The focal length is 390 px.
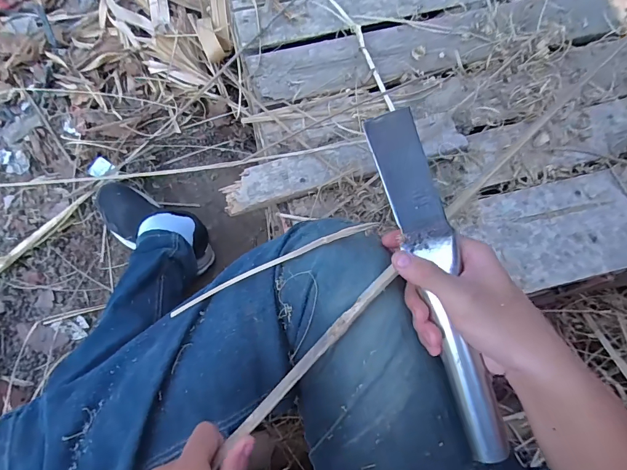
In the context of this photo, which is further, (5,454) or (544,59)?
(544,59)

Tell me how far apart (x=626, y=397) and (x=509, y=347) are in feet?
1.628

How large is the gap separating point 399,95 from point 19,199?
790 mm

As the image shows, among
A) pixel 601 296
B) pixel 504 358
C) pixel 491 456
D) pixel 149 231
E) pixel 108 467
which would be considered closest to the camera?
pixel 504 358

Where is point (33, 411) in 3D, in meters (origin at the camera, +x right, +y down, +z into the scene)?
(-0.288, 0.181, 0.398)

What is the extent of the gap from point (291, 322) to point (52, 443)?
0.248 m

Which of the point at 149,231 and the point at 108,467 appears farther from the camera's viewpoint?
the point at 149,231

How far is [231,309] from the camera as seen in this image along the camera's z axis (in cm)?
33.6

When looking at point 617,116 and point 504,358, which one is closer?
point 504,358

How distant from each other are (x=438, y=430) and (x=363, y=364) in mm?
84

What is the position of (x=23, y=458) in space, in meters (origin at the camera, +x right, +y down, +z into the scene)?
(-0.271, 0.208, 0.360)

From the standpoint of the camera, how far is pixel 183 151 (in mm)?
877

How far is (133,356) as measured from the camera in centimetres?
38.7

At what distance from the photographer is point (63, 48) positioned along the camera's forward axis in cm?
92.2

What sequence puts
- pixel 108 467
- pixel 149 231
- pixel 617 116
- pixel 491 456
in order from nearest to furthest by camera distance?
pixel 491 456
pixel 108 467
pixel 617 116
pixel 149 231

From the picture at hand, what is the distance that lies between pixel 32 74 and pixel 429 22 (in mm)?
864

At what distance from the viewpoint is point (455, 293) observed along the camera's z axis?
26.2 cm

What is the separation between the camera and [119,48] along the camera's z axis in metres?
0.930

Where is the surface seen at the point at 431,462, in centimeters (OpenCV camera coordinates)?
(9.6, 18.4, 31.9)

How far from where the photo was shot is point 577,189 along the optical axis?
483 mm

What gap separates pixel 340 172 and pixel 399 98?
0.498 feet

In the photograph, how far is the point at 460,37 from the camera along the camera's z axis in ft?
1.853

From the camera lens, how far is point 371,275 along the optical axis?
0.306 m
